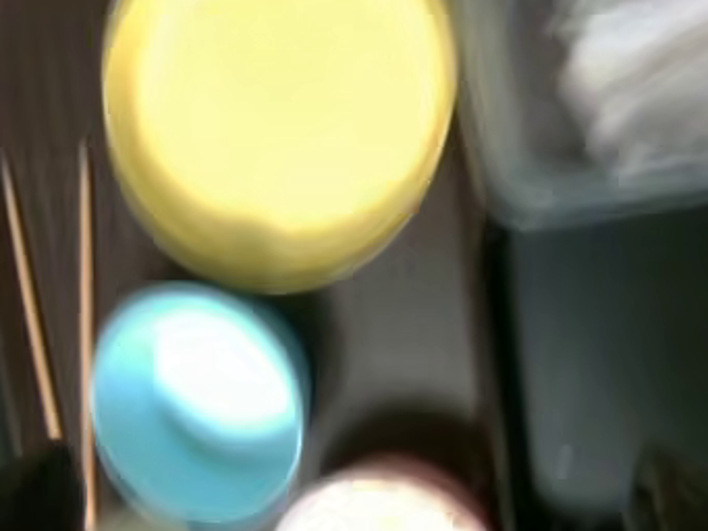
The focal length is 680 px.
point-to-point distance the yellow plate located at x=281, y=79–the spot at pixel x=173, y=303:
131 mm
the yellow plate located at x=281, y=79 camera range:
352 mm
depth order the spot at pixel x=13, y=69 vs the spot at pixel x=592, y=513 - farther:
The spot at pixel x=13, y=69
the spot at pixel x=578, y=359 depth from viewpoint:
331 mm
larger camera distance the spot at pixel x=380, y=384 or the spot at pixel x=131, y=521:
The spot at pixel x=131, y=521
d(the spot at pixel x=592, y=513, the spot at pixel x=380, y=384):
123 mm
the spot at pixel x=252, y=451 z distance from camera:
388 mm
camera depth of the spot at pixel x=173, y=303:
354 mm
